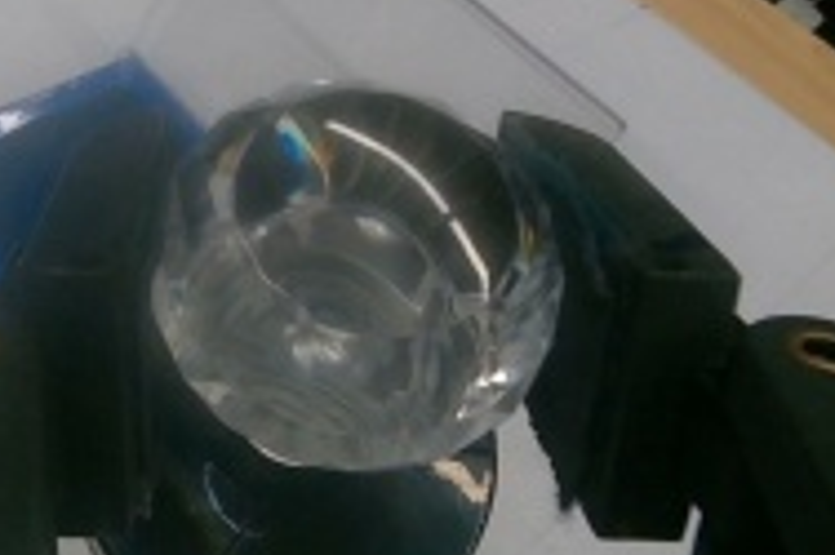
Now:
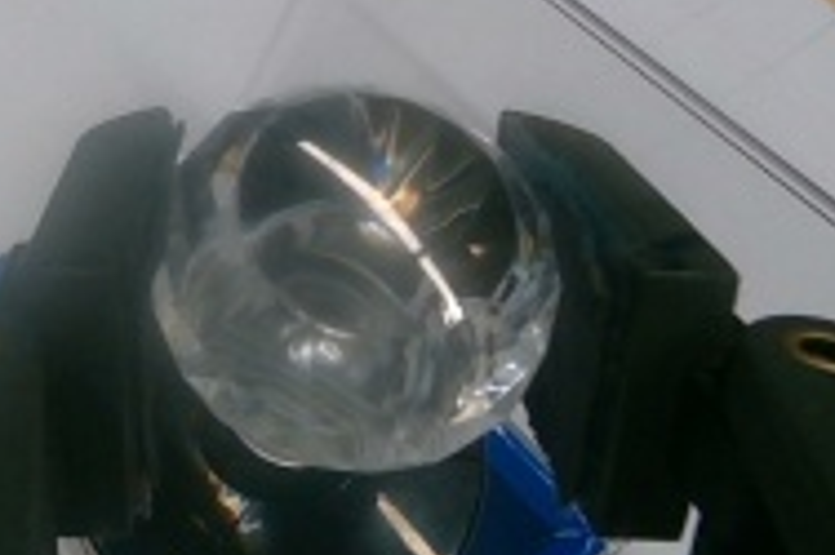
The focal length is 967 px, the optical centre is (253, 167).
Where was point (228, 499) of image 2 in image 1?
moved
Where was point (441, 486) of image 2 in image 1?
on the gripper
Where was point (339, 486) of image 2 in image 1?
on the gripper
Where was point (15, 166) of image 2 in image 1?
out of view
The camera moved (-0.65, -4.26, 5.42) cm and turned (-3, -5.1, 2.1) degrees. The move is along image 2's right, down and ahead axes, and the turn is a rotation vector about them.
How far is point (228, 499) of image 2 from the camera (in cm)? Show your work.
Same point in image 1: it moved, so can't triangulate
Depth ≈ 9.6 cm
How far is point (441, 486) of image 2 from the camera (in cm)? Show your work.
Same point in image 1: it moves with the camera, so can't triangulate
Depth ≈ 10.1 cm
